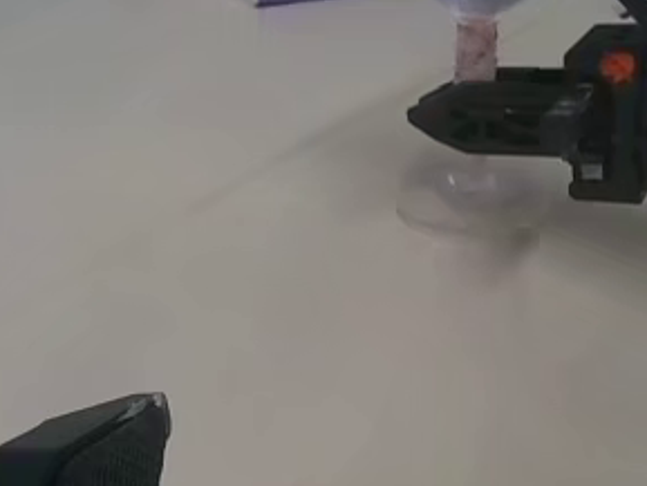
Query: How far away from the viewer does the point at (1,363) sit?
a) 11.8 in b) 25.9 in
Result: a) 11.8 in
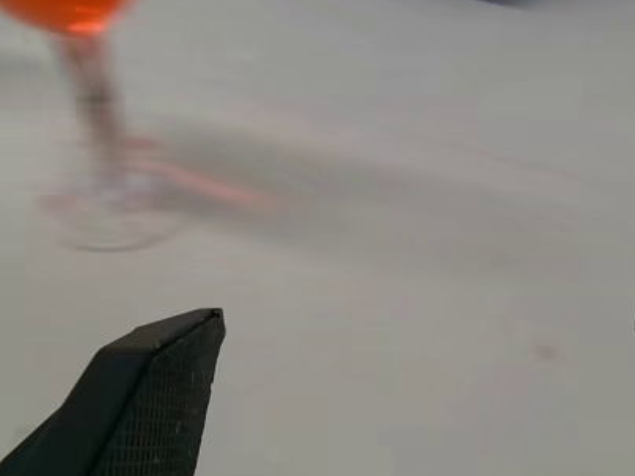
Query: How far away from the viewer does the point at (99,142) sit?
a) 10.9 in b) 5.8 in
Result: a) 10.9 in
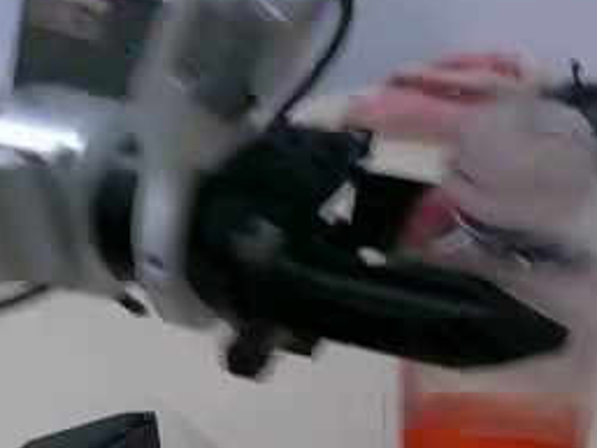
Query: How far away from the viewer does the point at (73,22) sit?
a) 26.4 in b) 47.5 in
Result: b) 47.5 in
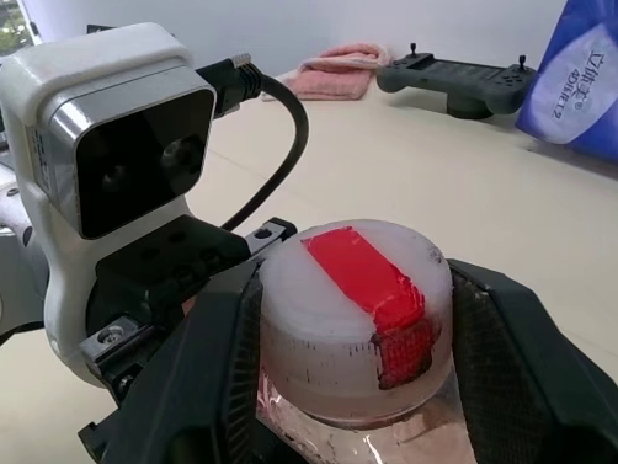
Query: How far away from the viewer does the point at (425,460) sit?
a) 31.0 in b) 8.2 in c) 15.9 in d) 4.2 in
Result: d) 4.2 in
